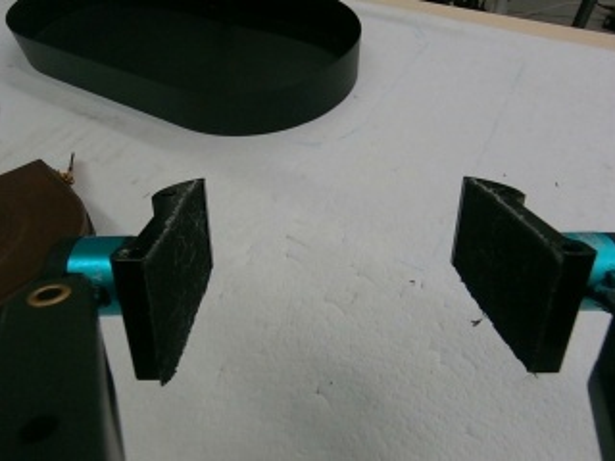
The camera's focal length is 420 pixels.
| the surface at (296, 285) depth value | 18.3 cm |
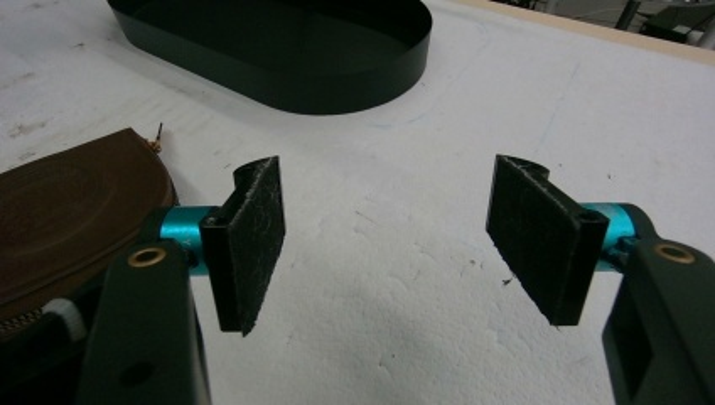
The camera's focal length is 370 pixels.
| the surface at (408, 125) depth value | 23.4 cm |
